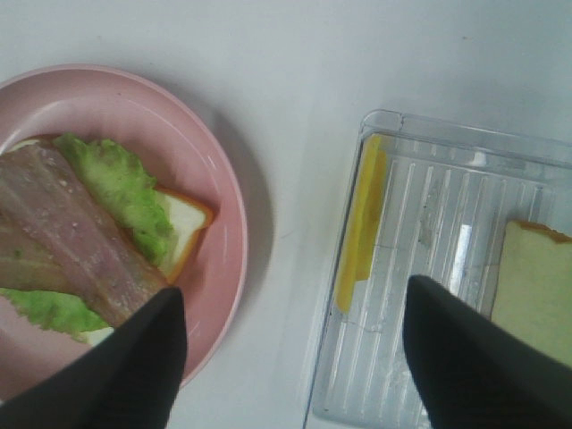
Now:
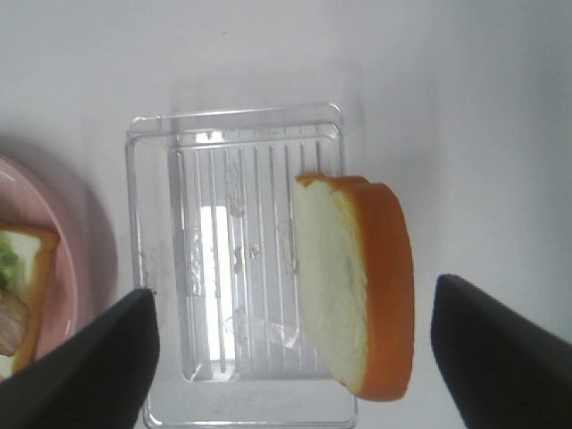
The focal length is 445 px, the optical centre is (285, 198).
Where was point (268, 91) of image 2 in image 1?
[499, 117]
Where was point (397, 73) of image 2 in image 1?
out of view
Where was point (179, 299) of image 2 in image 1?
[330, 321]
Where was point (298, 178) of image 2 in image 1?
[517, 222]
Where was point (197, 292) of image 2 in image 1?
[353, 319]
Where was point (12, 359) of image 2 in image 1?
hidden
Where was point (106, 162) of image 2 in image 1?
[290, 146]
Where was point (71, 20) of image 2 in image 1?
out of view
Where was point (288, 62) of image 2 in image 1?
[531, 91]
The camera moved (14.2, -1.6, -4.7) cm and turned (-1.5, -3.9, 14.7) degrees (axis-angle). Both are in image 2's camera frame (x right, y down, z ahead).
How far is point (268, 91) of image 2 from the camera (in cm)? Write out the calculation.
Same point in image 1: (499, 117)
Lens distortion: small
Corrected for the turn = (499, 117) rotated by (1.5, 3.9, -14.7) degrees = (508, 44)
Shift in x = 508 - 268 = 240 px
Pixels from centre = 508 - 285 = 223 px
Depth = (focal length * move right - pixels from centre * move ahead) / shift = (445 * 14.2 - 223 * (-4.7)) / 240 = (6319 - (-1048.1)) / 240 = 7367.1 / 240 = 30.7 cm
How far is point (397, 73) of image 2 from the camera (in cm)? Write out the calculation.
Same point in image 1: out of view, so can't triangulate
Depth ≈ 30.0 cm
